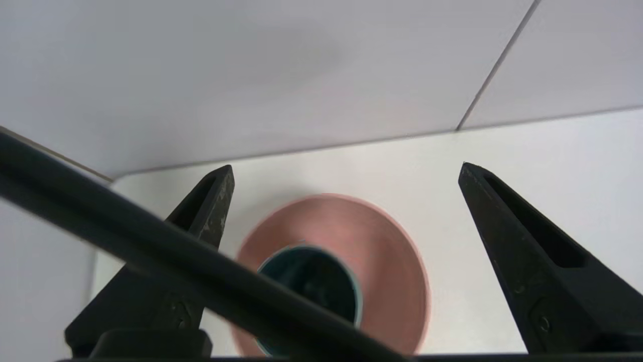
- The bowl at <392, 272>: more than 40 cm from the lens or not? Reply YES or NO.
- NO
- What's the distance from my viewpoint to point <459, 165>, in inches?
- 13.5 in
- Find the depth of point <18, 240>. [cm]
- 36.1 cm
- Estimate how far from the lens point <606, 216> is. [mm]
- 311 mm
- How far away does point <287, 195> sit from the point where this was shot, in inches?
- 13.8 in
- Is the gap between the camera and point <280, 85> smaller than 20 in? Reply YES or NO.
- YES
